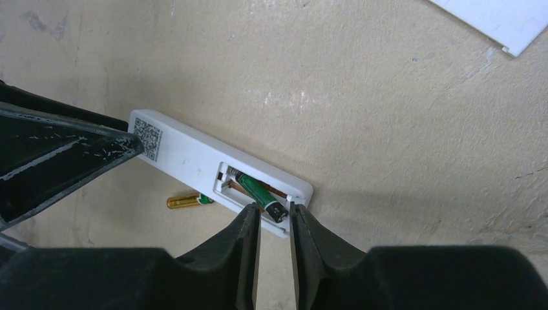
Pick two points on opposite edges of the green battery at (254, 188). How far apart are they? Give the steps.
Physical size ≈ 4.5 cm
Opposite edges: (236, 169), (284, 219)
Size in the image = √((284 − 236)² + (219 − 169)²) = 69 px
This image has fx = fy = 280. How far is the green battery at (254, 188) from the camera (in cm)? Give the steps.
Depth = focal length × physical size ÷ size in the image = 280 × 4.5 ÷ 69 = 18.3 cm
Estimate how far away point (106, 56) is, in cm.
24.2
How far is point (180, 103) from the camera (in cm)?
21.8
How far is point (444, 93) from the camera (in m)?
0.147
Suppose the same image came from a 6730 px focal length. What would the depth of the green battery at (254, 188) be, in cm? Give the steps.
Depth = focal length × physical size ÷ size in the image = 6730 × 4.5 ÷ 69 = 438.9 cm
